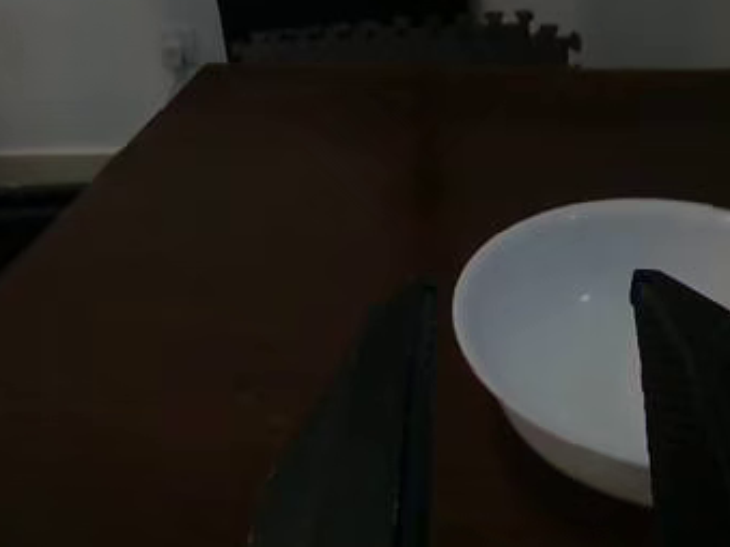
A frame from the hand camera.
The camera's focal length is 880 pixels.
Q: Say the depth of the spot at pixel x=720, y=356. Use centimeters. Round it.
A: Roughly 8 cm
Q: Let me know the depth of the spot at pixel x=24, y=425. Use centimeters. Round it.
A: Roughly 33 cm
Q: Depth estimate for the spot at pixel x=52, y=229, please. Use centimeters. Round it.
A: Roughly 44 cm
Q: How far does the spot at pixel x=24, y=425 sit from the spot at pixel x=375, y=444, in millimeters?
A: Roughly 281 mm
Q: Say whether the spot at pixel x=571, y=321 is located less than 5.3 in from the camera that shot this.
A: Nope
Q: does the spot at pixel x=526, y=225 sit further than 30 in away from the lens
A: Nope
